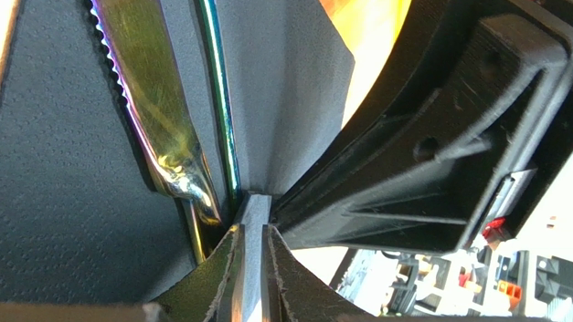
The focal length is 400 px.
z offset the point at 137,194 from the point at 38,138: 3cm
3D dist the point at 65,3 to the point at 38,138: 3cm
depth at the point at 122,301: 11cm
